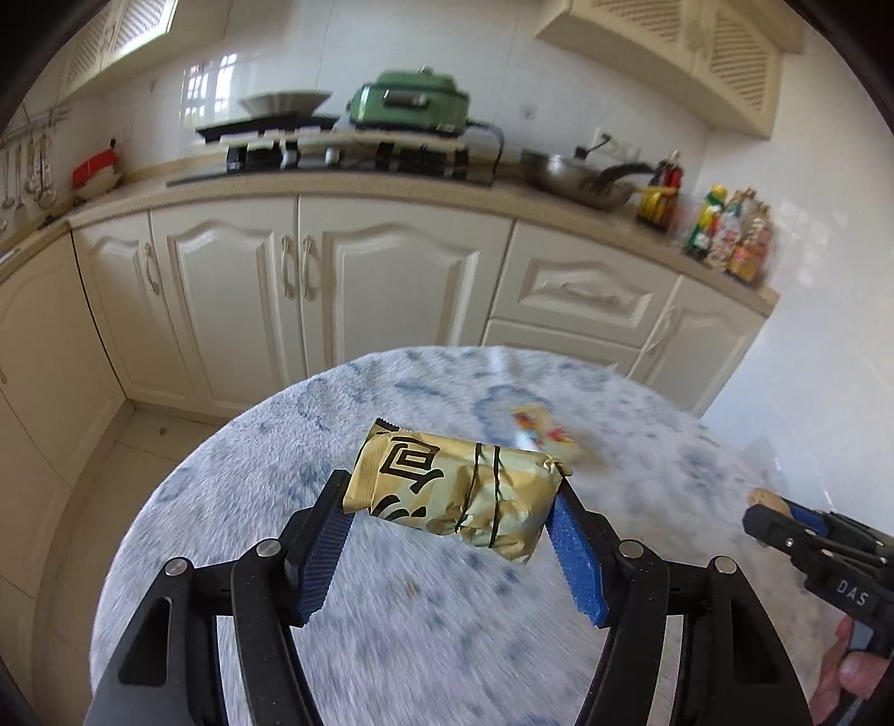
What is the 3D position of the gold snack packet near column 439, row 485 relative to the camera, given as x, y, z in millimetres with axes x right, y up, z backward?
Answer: (-3, -28, -103)
